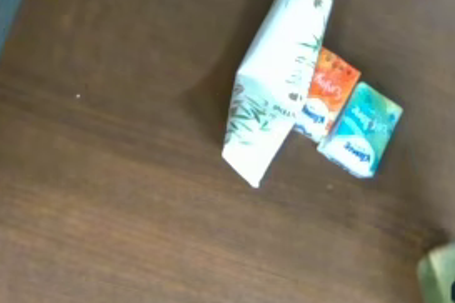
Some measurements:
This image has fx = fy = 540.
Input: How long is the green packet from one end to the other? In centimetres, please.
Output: 7.7 cm
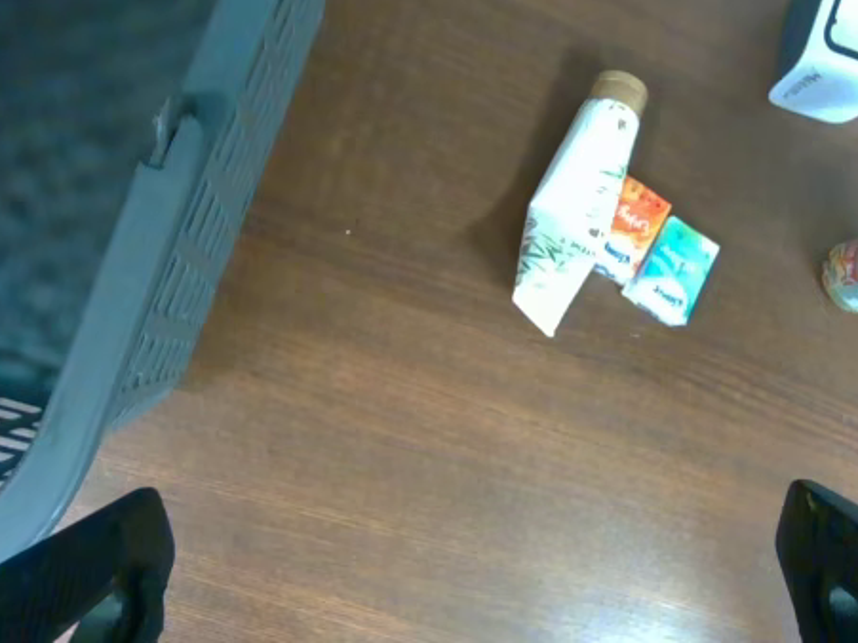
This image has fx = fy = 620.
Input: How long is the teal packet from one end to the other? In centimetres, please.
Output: 7.7 cm
